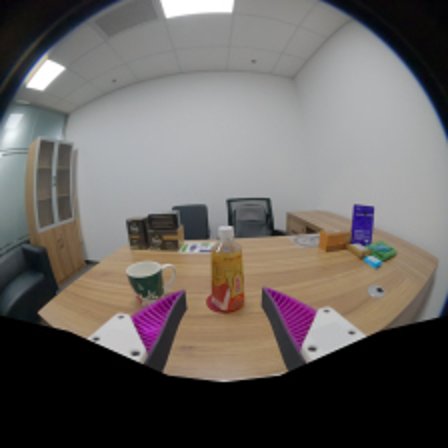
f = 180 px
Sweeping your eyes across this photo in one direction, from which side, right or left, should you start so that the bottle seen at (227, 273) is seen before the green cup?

Right

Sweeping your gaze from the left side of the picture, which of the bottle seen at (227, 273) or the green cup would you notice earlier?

The green cup

